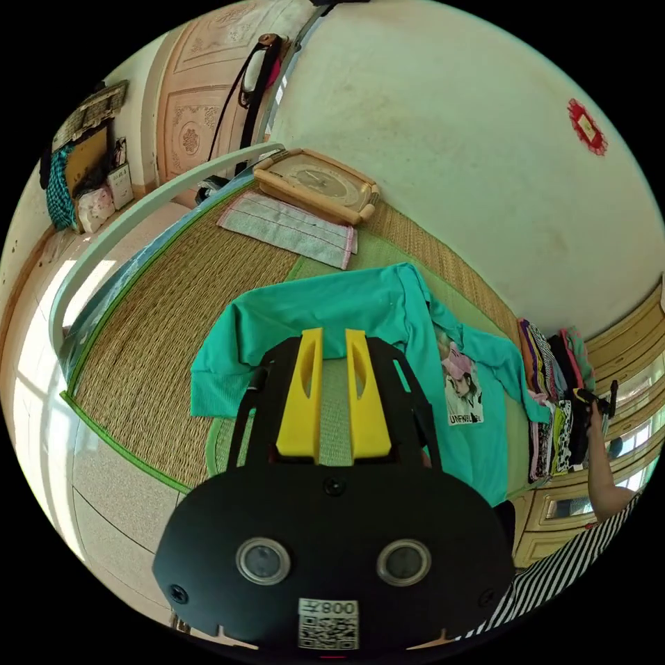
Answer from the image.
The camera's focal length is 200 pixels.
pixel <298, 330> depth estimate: 365 mm.
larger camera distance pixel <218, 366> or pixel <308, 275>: Pixel <308, 275>.
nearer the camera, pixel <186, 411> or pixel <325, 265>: Pixel <186, 411>.
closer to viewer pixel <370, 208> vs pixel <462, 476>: Pixel <462, 476>.
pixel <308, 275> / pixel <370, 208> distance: 343 mm.
